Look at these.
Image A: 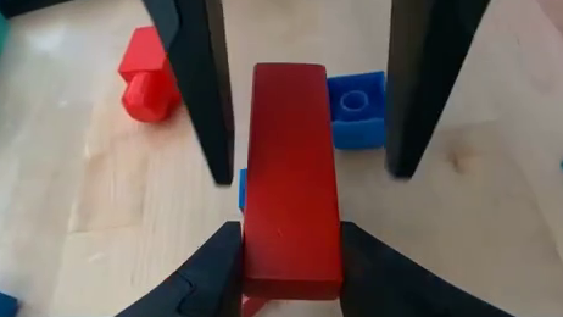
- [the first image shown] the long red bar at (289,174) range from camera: 10.5 cm
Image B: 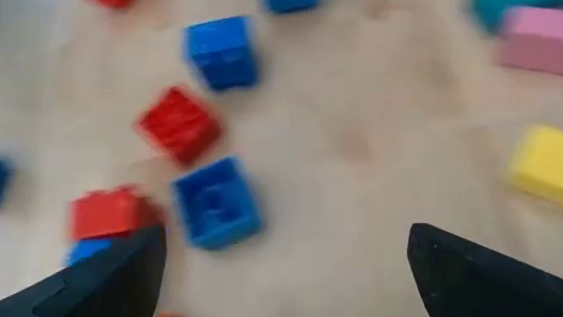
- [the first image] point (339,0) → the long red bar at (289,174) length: 20.7 cm
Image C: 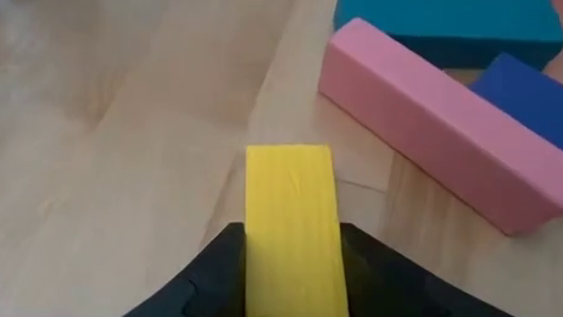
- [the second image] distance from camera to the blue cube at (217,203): 17.6 cm
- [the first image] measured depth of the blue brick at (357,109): 19.6 cm
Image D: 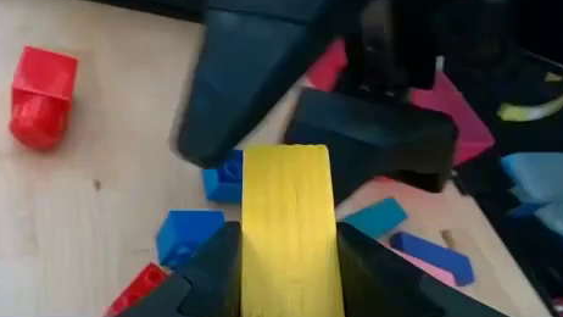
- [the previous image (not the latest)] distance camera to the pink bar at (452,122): 10.5 cm
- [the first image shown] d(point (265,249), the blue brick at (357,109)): 11.8 cm
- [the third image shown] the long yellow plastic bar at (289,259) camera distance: 9.0 cm
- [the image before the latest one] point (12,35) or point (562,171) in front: Point (562,171)
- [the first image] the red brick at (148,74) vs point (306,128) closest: Point (306,128)
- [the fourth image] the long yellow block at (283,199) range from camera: 10.0 cm
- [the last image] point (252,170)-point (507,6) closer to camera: Point (252,170)
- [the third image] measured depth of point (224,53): 13.7 cm
